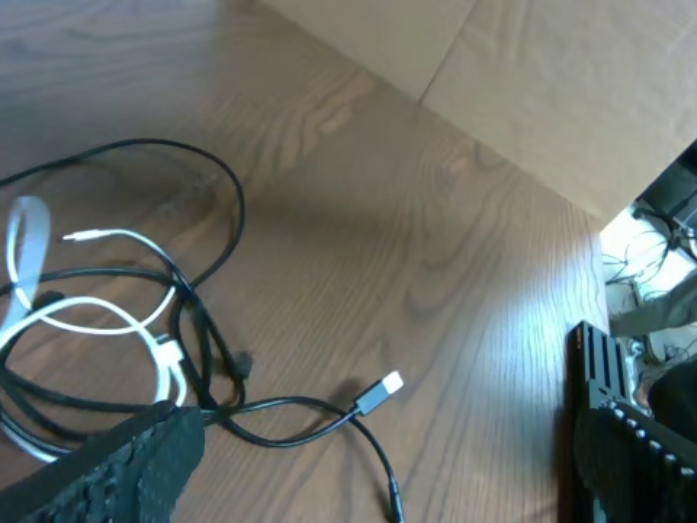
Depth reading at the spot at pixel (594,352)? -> 50.8 cm
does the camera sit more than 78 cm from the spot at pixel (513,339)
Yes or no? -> no
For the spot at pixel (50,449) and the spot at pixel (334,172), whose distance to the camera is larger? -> the spot at pixel (334,172)
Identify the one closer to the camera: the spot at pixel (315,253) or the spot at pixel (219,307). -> the spot at pixel (219,307)
